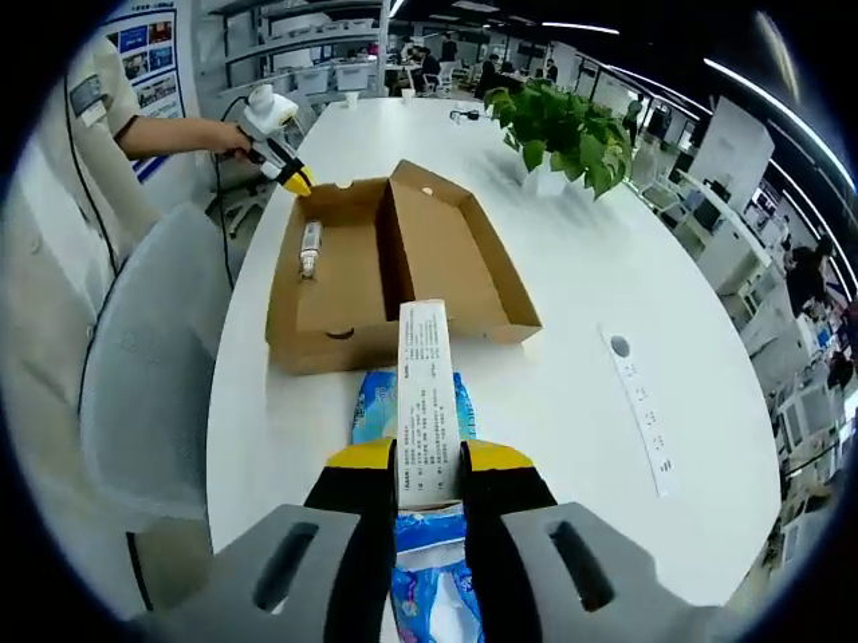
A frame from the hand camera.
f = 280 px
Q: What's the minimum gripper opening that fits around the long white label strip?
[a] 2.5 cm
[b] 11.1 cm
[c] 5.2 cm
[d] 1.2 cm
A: [a] 2.5 cm
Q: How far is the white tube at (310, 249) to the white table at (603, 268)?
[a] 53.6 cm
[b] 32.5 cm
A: [a] 53.6 cm
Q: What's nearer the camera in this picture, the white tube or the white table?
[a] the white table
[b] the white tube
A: [b] the white tube
